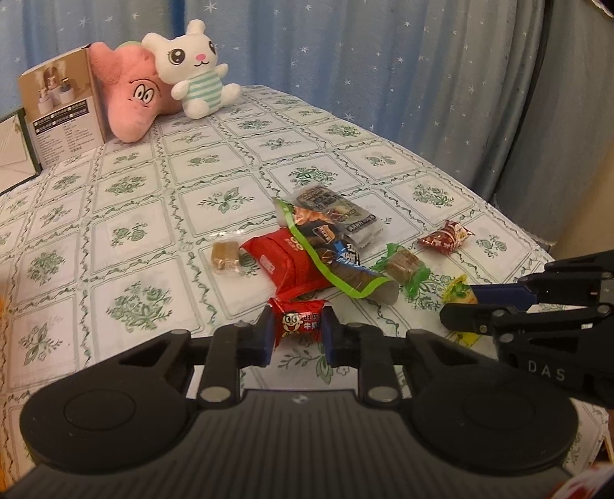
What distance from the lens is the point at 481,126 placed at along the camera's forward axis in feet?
2.76

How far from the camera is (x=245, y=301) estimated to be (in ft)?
0.63

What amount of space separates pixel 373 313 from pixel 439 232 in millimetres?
101

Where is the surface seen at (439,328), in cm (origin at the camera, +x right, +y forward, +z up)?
(9.8, 17.8, -6.0)

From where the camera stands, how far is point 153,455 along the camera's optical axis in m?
0.04

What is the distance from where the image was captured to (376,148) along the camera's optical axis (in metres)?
0.38

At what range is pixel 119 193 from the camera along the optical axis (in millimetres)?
277

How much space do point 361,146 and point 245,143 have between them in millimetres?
158

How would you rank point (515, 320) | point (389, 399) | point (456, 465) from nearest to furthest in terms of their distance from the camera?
point (456, 465) → point (389, 399) → point (515, 320)

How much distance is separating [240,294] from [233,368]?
0.416ft

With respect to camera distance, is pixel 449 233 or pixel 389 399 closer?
pixel 389 399

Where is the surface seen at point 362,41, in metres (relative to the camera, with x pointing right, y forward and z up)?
(0.176, 0.648, 0.566)

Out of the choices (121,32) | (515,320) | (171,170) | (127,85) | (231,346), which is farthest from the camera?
(121,32)

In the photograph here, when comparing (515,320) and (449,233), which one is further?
(449,233)

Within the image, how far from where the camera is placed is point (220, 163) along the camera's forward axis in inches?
12.69

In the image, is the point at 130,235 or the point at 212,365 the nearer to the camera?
the point at 212,365

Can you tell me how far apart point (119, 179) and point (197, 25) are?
329 millimetres

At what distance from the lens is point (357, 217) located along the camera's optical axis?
9.05 inches

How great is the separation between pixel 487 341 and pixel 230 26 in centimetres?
73.2

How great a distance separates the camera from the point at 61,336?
153 millimetres

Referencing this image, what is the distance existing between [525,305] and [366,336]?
132mm

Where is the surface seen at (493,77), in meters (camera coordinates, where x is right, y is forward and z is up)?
(0.681, 0.708, 0.581)

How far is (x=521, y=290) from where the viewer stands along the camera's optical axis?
0.14 meters
